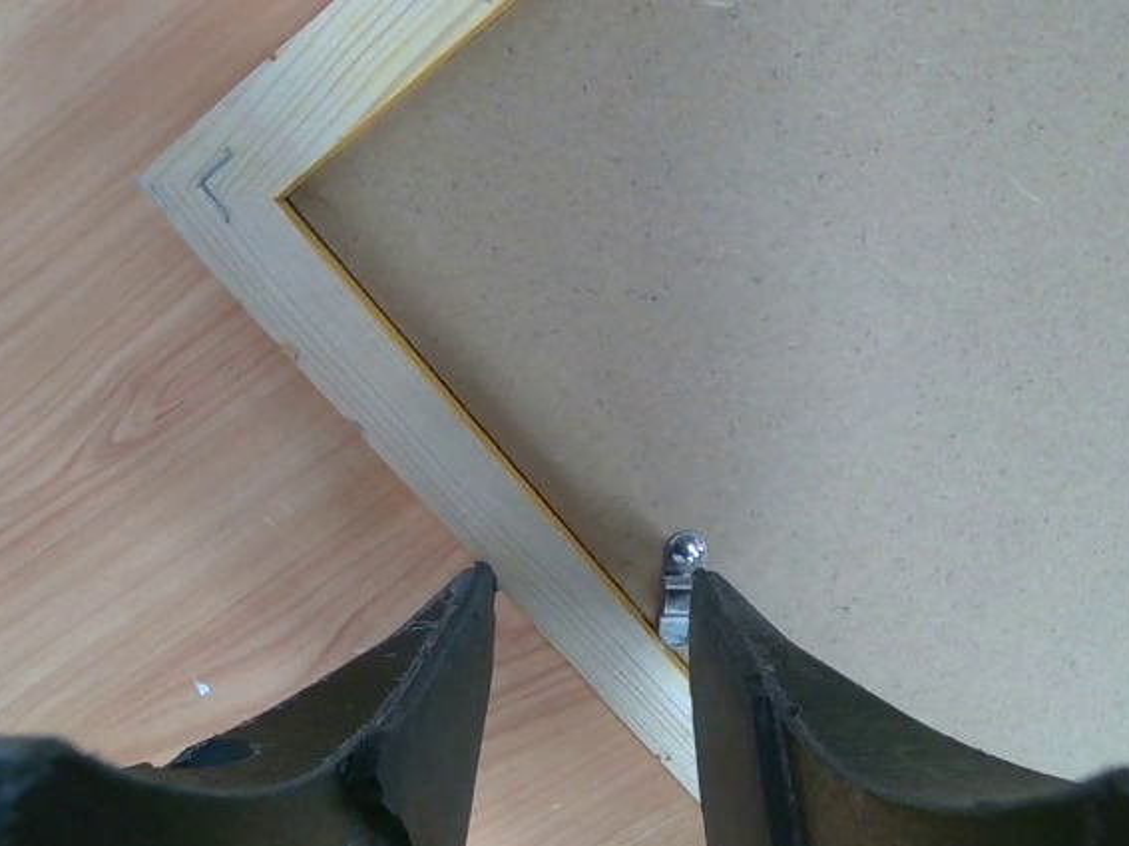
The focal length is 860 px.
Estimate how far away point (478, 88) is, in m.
0.134
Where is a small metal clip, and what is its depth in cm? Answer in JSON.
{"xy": [683, 548], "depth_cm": 16.7}
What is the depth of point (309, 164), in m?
0.129
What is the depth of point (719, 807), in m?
0.109
